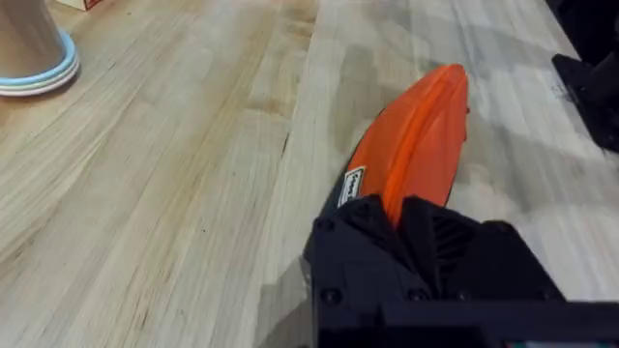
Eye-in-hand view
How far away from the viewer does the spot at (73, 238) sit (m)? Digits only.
0.225

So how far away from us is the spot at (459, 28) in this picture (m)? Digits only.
0.548

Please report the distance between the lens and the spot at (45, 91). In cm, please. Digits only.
28.7

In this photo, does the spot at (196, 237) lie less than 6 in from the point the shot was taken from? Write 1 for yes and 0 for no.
0

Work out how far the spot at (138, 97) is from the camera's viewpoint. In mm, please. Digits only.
308

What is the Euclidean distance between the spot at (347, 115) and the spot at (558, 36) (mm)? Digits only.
523

